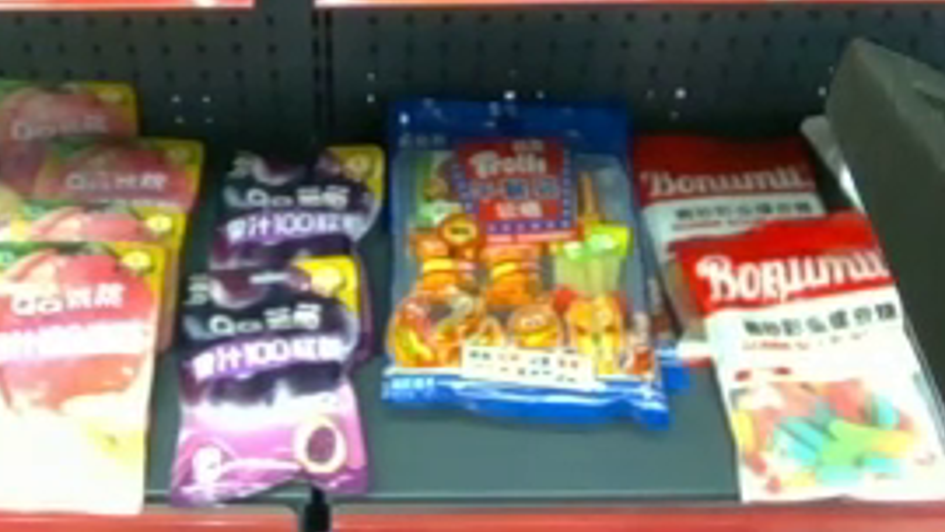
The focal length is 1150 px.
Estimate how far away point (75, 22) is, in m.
0.780
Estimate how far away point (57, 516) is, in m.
0.626
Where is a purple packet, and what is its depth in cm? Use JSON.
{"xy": [267, 320], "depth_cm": 69.2}
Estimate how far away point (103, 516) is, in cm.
62.3
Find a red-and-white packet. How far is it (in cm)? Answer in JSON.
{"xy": [838, 418], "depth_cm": 63.6}
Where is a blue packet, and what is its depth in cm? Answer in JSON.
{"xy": [526, 285], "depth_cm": 68.3}
